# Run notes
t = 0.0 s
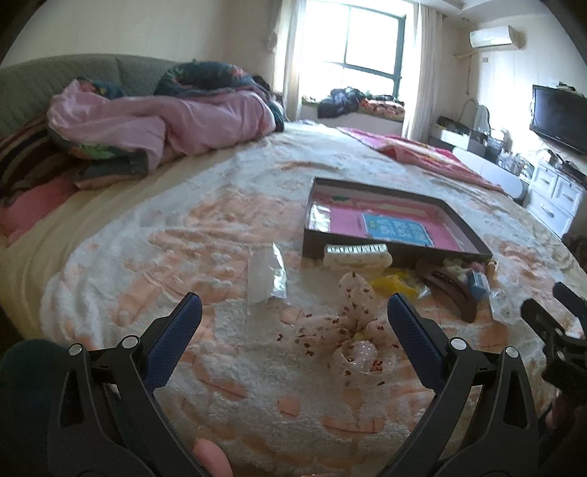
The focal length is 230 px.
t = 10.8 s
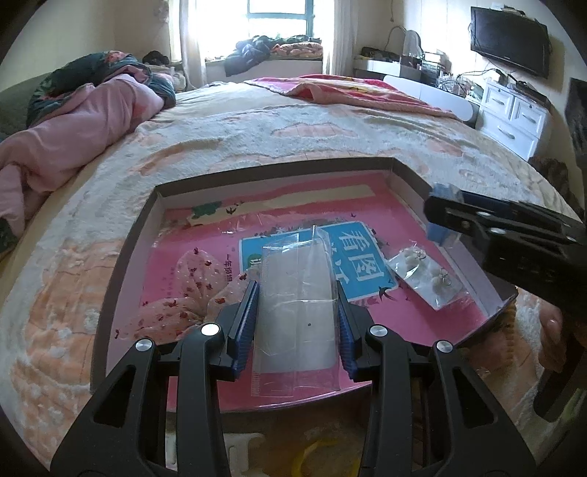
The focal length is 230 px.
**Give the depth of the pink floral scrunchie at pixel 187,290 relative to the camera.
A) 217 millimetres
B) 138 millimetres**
B

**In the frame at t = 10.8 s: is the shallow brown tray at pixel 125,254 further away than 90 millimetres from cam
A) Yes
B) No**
A

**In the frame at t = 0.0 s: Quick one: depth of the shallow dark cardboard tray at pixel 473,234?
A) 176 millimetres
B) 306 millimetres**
B

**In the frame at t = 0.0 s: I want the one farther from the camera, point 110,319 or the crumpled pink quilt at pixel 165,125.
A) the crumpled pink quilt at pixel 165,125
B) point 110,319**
A

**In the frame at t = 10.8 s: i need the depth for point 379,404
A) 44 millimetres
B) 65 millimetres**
A

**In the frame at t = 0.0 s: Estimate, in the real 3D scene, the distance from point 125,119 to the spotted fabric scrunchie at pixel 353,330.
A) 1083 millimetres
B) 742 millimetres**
B

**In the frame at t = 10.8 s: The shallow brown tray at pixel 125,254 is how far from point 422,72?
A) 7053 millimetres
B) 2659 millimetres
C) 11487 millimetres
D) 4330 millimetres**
B

